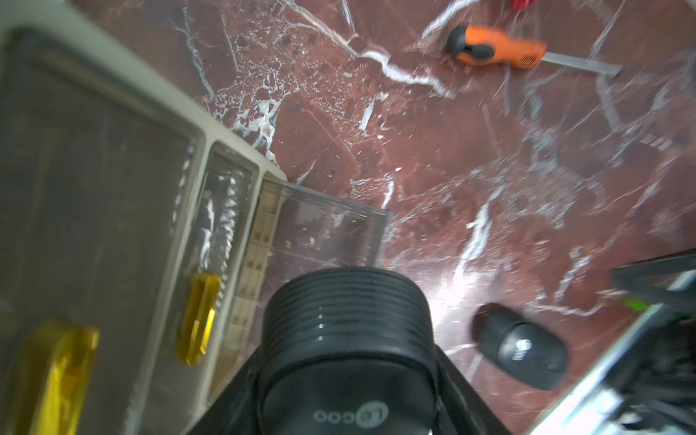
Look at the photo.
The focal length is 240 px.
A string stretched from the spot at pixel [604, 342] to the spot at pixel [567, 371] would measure 5.1 centimeters.
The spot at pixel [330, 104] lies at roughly 28.0 centimeters from the camera.
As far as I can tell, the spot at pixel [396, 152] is 27.8 centimeters from the camera.
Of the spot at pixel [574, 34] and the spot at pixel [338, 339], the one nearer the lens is the spot at pixel [338, 339].
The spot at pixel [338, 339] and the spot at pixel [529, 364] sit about 27.9 centimeters from each other.
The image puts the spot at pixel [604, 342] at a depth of 27.1 centimeters.
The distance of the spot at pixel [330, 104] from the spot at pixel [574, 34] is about 29.1 centimeters.
